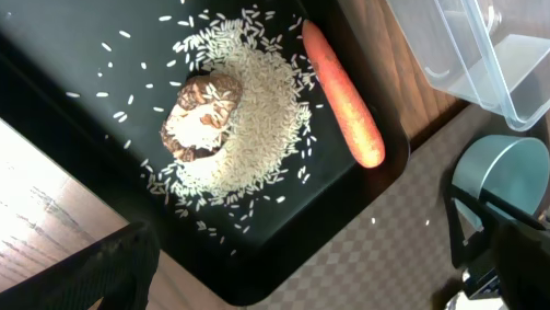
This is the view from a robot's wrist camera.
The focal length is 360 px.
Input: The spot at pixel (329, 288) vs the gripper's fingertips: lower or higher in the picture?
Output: The spot at pixel (329, 288) is lower in the picture.
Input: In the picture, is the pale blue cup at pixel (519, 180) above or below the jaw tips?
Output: In the picture, the pale blue cup at pixel (519, 180) is above the jaw tips.
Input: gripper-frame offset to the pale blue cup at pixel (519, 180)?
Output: Using the gripper's own axes, the move from the fingertips to the pale blue cup at pixel (519, 180) is 23.5 cm right, 19.1 cm down and 28.2 cm forward.
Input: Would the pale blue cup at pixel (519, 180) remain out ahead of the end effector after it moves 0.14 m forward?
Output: yep
